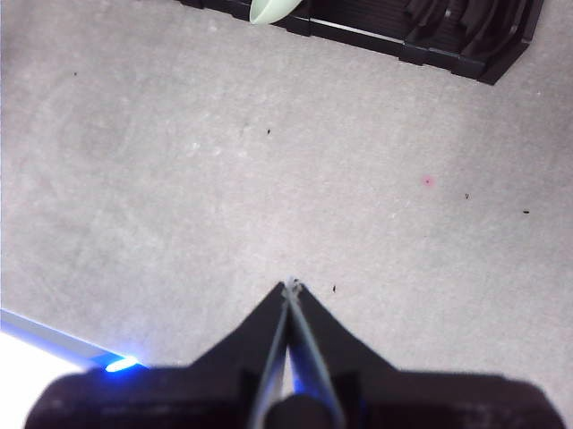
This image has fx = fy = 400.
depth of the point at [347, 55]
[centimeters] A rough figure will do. roughly 39 cm
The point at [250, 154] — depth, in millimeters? roughly 397 mm
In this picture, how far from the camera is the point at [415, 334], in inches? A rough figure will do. roughly 14 in
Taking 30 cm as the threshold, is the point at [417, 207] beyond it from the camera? yes
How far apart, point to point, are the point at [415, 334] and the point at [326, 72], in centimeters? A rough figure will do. roughly 26 cm
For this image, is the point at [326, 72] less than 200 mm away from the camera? no
